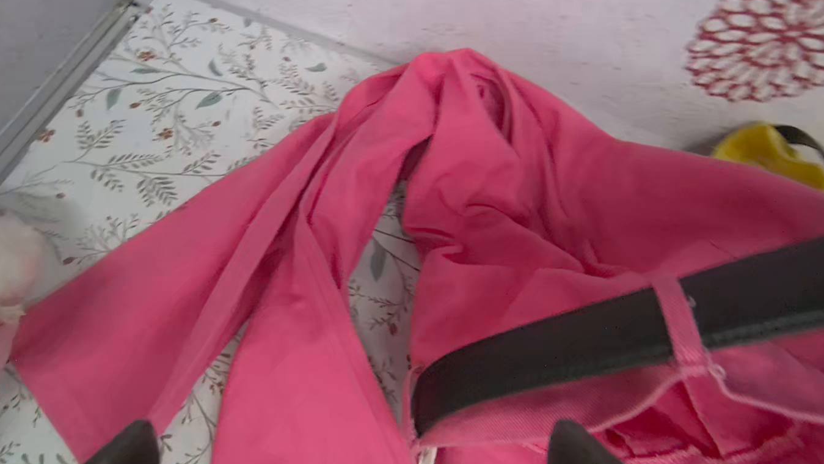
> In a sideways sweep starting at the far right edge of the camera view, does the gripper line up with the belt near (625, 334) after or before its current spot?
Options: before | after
before
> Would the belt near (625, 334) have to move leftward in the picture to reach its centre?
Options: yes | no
yes
